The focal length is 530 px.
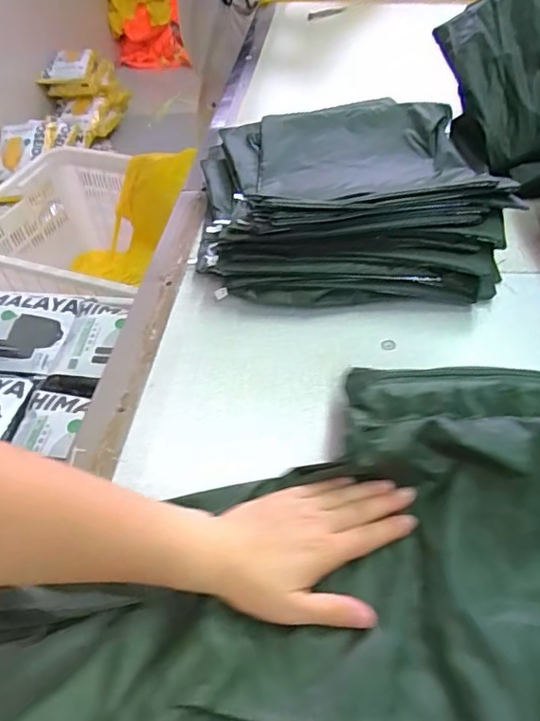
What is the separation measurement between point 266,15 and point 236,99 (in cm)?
52.4

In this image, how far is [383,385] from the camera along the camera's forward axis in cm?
42.9

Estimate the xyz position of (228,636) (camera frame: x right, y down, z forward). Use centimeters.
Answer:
(-2.8, 18.4, 35.1)

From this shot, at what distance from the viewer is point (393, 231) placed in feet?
1.802

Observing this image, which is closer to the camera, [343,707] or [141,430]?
[343,707]

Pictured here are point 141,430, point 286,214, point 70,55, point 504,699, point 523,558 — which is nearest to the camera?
point 504,699

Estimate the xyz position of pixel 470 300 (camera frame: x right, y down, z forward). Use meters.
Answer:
(0.211, -0.063, 0.557)

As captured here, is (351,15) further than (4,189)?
No

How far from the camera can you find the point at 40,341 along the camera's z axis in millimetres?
1146

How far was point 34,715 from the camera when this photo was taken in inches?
12.67

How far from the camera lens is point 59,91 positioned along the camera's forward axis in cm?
240.5

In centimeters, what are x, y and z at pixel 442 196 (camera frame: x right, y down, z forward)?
(17.7, -16.7, 54.1)

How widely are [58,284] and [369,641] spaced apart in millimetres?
1200

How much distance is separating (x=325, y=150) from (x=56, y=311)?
0.745 m

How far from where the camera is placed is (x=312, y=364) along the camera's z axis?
1.710ft

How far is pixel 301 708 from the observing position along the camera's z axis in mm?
325

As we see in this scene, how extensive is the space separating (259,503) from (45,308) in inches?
38.24

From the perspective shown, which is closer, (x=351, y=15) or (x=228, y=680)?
(x=228, y=680)

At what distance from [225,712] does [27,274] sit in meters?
1.244

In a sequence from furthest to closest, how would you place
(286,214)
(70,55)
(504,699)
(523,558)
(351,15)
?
(70,55)
(351,15)
(286,214)
(523,558)
(504,699)

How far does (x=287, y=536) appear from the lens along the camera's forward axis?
1.211ft

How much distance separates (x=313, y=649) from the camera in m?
0.350

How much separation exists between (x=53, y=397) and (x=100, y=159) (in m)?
0.993
